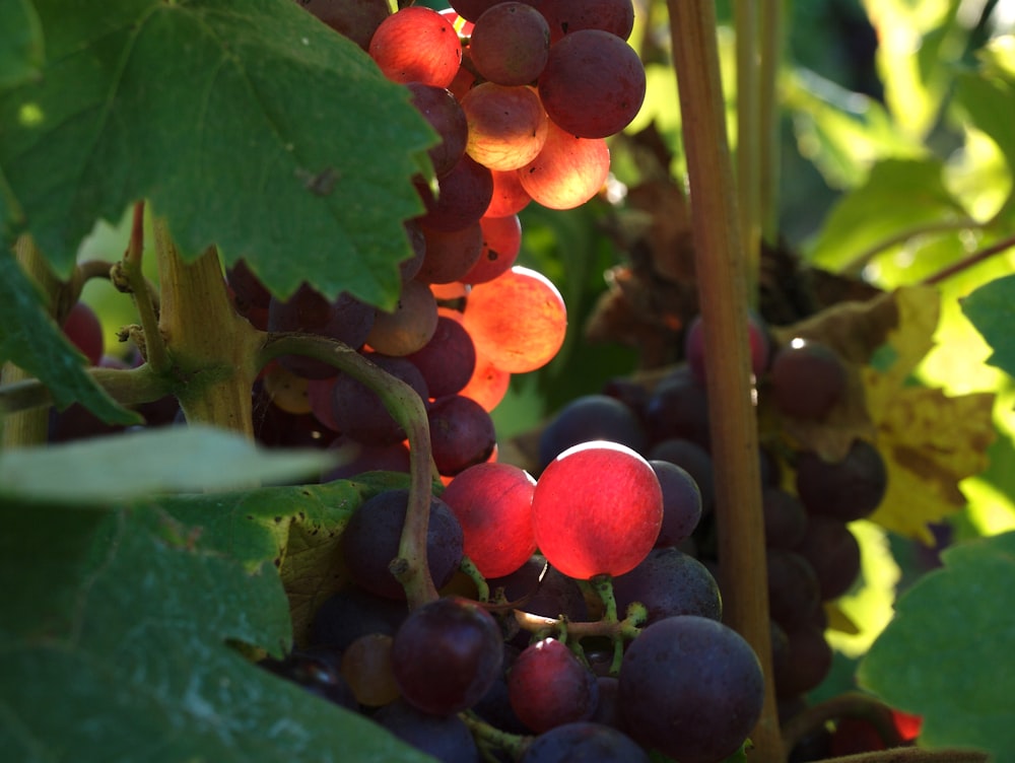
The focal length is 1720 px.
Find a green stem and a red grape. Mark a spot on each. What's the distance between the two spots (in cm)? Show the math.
Green stem: at (414, 433), depth ≈ 22.7 cm
Red grape: at (597, 509), depth ≈ 22.6 cm
Gap in the image plane ≈ 2.6 cm
Depth gap = 22.7 − 22.6 = 0.1 cm
Total distance = √(gap in the image plane² + depth gap²) = √(2.6² + 0.1²) = 2.6 cm
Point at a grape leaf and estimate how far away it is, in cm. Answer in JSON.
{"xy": [922, 425], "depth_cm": 32.4}
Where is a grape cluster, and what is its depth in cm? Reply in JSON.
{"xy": [786, 477], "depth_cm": 32.8}
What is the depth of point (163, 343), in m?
0.232
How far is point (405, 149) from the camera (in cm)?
21.5
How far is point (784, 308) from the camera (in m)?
0.360
